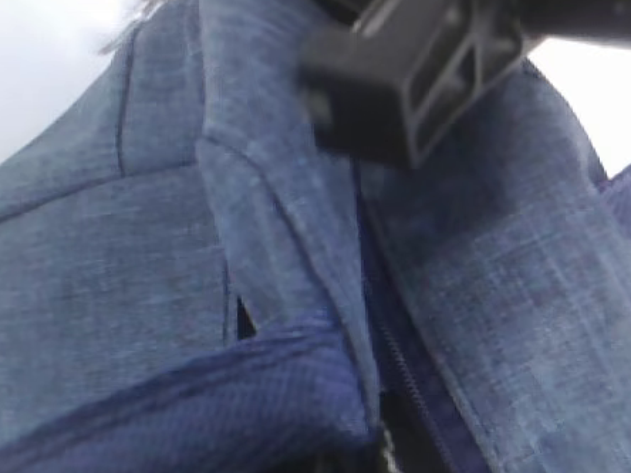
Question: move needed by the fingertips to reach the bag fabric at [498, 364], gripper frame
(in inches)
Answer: right 1.0, then up 0.5, then forward 0.3

